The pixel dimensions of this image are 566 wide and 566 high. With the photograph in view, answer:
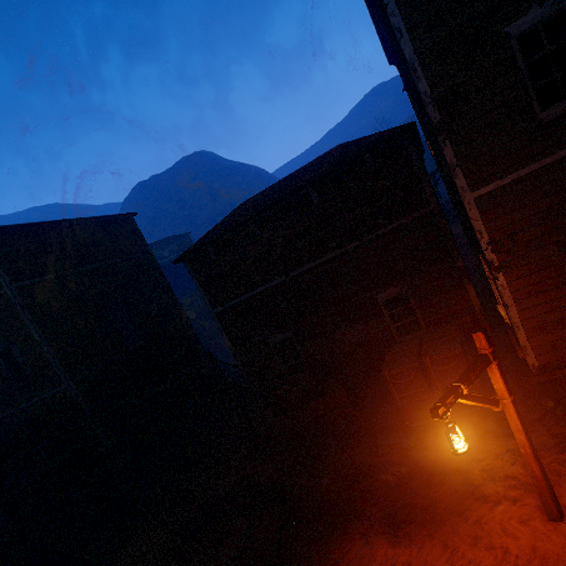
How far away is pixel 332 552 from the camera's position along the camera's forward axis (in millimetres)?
7335

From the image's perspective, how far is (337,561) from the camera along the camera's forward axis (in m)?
7.08

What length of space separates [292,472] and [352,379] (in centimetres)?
357

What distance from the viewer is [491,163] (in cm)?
776

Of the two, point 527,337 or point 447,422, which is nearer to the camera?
point 447,422

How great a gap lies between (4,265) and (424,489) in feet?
50.3

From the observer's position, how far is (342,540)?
7.55 meters

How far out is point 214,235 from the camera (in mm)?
13375

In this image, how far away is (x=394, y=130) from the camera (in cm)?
1087

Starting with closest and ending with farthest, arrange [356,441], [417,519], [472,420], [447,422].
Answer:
1. [447,422]
2. [417,519]
3. [472,420]
4. [356,441]

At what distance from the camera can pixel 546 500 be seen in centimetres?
580

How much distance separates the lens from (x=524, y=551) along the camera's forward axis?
559 cm

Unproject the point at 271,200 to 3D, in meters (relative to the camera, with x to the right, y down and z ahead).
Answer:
(-0.31, -2.44, 12.60)

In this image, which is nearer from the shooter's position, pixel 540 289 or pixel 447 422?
pixel 447 422

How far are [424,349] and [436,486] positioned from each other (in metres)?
3.65

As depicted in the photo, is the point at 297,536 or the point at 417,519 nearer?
the point at 417,519

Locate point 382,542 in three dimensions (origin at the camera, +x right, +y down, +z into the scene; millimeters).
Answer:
(1901, 4919, 6993)

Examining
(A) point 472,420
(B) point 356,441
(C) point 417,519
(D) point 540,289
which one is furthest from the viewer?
(B) point 356,441

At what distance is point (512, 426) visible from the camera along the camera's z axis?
227 inches

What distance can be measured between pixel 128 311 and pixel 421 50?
20009mm

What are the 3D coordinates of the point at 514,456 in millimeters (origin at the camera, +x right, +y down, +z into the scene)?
(4668, 3509, 7591)

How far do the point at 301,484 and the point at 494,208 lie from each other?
8096mm

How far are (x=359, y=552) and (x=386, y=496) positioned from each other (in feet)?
4.92
